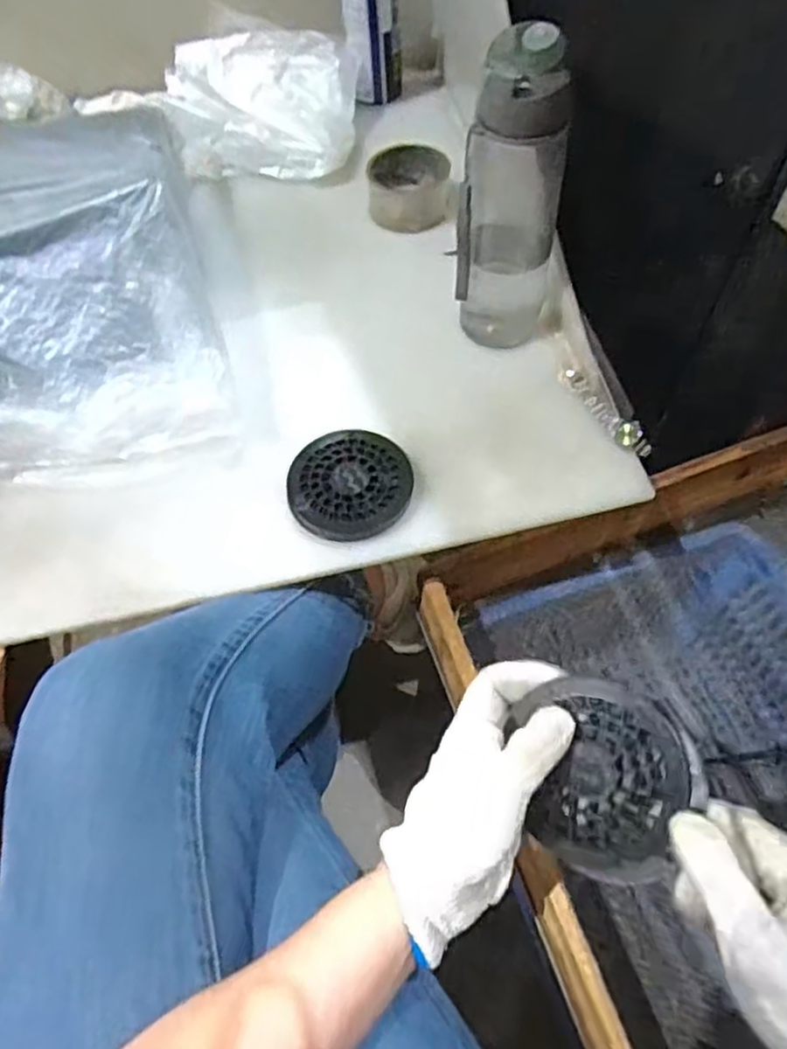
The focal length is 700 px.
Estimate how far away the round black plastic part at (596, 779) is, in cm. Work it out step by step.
Edge pixels: (606, 679), (606, 883)
Physical size ≈ 11.0 cm
Size in the image = 883 - 679 = 204 px
Depth = focal length × physical size / size in the image = 700 × 11.0 / 204 = 37.7 cm
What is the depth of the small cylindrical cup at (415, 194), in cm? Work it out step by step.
Edge pixels: (409, 144), (409, 233)
Physical size ≈ 9.6 cm
Size in the image = 233 - 144 = 89 px
Depth = focal length × physical size / size in the image = 700 × 9.6 / 89 = 75.5 cm
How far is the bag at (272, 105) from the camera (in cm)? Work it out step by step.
Edge pixels: (163, 100), (355, 100)
Physical size ≈ 22.2 cm
Size in the image = 355 - 163 = 192 px
Depth = focal length × physical size / size in the image = 700 × 22.2 / 192 = 80.9 cm
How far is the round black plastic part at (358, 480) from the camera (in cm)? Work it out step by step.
Edge pixels: (286, 486), (413, 486)
Physical size ≈ 10.2 cm
Size in the image = 413 - 286 = 127 px
Depth = focal length × physical size / size in the image = 700 × 10.2 / 127 = 56.2 cm
